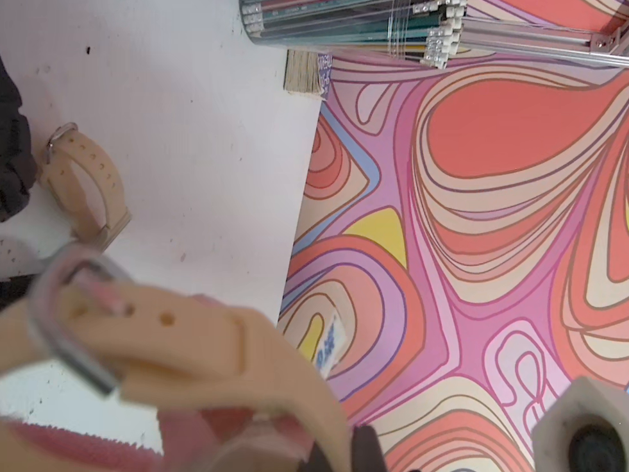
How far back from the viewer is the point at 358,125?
72.5cm

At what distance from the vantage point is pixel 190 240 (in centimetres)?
37.5

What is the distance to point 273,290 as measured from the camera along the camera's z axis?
62.1 cm

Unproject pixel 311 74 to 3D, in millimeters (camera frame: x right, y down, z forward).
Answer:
(-2, -180, 498)

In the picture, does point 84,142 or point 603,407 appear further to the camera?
point 84,142

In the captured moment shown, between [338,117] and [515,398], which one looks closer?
[515,398]

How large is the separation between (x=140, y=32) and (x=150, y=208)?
0.110m

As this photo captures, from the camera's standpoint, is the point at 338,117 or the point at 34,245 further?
the point at 338,117

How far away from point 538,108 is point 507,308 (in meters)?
0.304

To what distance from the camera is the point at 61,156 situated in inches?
8.18

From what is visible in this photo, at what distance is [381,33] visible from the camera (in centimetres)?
35.0

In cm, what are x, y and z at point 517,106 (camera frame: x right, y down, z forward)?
(33.1, -19.8, 66.9)

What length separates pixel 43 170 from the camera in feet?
0.709

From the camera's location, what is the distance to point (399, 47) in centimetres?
35.5

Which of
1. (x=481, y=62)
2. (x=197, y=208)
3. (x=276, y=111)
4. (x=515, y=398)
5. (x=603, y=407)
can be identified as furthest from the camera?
(x=481, y=62)

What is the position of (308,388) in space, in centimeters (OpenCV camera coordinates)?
(-0.1, 2.7, 8.4)

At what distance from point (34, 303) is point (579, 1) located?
735 mm

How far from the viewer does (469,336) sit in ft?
2.153

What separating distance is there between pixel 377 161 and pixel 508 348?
0.340 metres

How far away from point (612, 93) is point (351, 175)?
43.0 centimetres

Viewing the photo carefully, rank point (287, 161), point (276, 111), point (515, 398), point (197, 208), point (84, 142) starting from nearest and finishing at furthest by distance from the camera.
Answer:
point (84, 142)
point (197, 208)
point (276, 111)
point (287, 161)
point (515, 398)

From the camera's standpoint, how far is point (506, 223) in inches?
25.85

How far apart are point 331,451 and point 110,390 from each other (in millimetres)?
41
